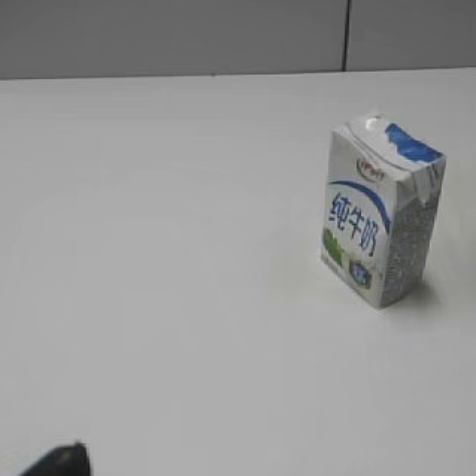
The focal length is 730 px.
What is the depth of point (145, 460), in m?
0.406
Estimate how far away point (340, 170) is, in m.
0.462
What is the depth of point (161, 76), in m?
0.730
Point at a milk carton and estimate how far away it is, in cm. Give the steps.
Pixel: (378, 211)
Opposite edges: (364, 300), (392, 121)
Size in pixels = √((392 − 364)² + (300 − 121)²) = 181 px
True size ≈ 11.7 cm
Depth = focal length × true size ÷ size in pixels = 730 × 11.7 ÷ 181 = 47.2 cm
